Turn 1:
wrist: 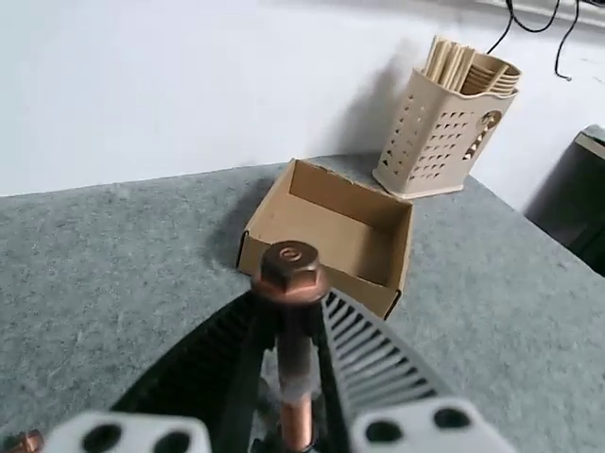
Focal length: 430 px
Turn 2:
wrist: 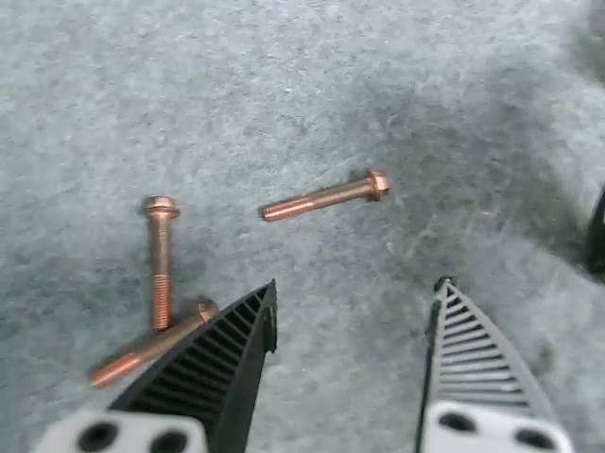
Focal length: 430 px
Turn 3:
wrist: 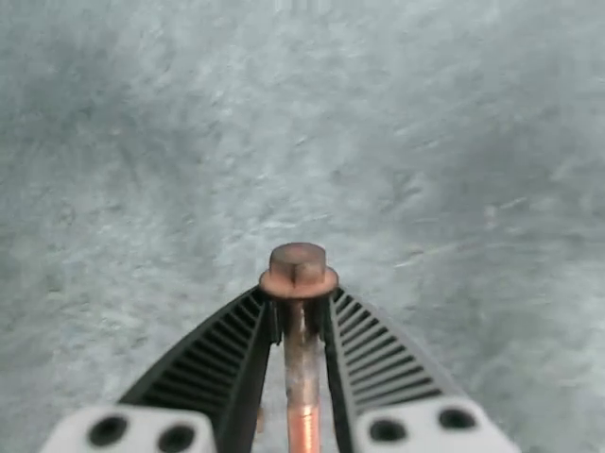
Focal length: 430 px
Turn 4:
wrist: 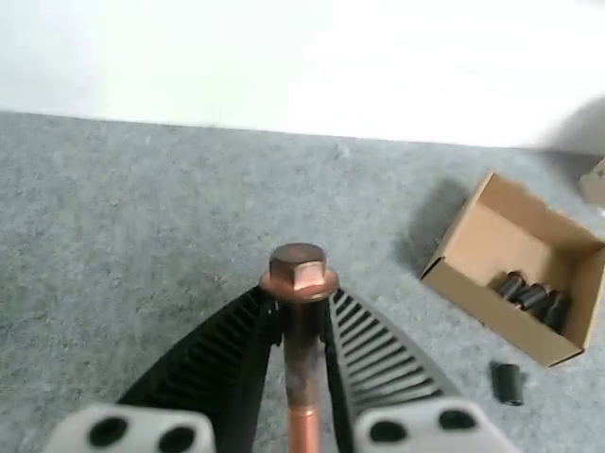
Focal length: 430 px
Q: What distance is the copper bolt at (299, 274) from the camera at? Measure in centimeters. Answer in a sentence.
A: The copper bolt at (299, 274) sits about 11.0 centimetres away.
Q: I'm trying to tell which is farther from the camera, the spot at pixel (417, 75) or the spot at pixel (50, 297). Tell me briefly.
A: Farther: the spot at pixel (417, 75)
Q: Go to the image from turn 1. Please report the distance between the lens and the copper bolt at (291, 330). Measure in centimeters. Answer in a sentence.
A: The copper bolt at (291, 330) sits about 12.2 centimetres away.
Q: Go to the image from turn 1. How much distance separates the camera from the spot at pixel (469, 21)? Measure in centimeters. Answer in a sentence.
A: It's roughly 58.7 centimetres from the lens.
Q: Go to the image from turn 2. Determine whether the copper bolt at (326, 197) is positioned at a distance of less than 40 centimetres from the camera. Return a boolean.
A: True
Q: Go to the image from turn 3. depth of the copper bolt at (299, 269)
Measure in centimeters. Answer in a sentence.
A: I'd estimate 11.0 centimetres.
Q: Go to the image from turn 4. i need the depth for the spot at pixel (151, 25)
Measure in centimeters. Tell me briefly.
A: 40.1 centimetres, roughly.
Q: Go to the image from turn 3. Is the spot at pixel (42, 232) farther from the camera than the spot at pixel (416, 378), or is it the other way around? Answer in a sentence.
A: The more distant is the spot at pixel (42, 232).
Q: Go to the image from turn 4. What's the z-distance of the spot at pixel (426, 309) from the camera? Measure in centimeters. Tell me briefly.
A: About 42.5 centimetres from the camera.
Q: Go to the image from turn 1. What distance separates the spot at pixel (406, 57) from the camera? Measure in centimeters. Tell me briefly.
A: Somewhere near 57.4 centimetres.
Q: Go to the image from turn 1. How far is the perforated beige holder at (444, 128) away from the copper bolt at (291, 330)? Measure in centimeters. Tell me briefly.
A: Best guess: 45.0 centimetres.
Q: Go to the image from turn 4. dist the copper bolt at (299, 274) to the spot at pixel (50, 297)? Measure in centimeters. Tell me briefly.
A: Straight line: 33.1 centimetres.
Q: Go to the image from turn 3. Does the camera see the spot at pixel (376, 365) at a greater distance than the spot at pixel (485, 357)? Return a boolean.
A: False
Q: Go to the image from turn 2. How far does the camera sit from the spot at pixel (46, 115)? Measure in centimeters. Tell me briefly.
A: 27.8 centimetres, roughly.
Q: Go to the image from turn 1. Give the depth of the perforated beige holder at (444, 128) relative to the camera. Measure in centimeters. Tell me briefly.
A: Depth: 51.0 centimetres.
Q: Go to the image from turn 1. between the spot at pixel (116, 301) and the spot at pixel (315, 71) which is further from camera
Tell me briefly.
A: The spot at pixel (315, 71), I'd say.
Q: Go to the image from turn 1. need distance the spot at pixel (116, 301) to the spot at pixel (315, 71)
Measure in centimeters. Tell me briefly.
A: Somewhere around 33.8 centimetres.
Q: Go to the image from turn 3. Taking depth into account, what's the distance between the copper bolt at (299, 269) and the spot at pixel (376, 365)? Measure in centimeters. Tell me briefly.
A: Just about 3.2 centimetres.
